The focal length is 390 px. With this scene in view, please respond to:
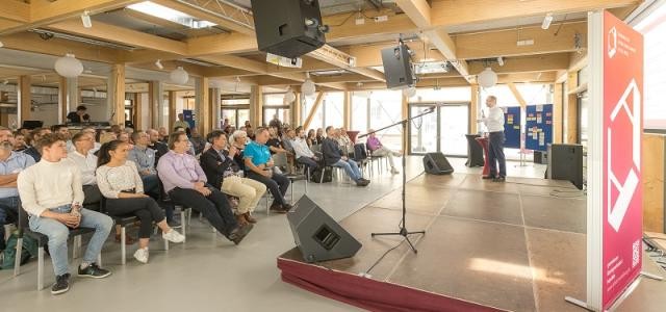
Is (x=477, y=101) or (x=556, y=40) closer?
(x=556, y=40)

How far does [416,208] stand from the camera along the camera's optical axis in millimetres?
4352

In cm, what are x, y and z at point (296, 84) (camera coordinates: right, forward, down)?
(-121, 1257, -233)

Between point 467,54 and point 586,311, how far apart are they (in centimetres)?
564

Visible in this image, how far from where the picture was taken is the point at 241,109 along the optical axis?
638 inches

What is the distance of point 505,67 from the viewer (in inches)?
359

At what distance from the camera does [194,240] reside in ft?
12.2

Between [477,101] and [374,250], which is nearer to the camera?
[374,250]

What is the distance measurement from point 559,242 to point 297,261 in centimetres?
210

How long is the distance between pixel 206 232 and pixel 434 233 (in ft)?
7.56

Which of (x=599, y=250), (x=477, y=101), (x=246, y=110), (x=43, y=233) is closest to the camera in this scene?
(x=599, y=250)

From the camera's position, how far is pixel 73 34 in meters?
6.03

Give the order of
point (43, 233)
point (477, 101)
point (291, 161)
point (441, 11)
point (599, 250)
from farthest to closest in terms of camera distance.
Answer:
point (477, 101), point (291, 161), point (441, 11), point (43, 233), point (599, 250)

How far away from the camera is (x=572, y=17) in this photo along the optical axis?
572cm

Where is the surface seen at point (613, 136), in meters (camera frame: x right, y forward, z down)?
(1.43, 1.96, -0.10)

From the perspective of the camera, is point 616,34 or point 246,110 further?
point 246,110

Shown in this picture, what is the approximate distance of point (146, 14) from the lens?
488 cm

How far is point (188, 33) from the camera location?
6414 mm

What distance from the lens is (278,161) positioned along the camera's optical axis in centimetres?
588

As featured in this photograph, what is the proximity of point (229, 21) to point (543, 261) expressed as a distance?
12.9 feet

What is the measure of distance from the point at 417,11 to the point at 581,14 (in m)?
2.96

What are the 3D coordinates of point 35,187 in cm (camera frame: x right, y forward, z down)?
(-206, 267, 22)

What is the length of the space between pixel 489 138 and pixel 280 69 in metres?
4.94
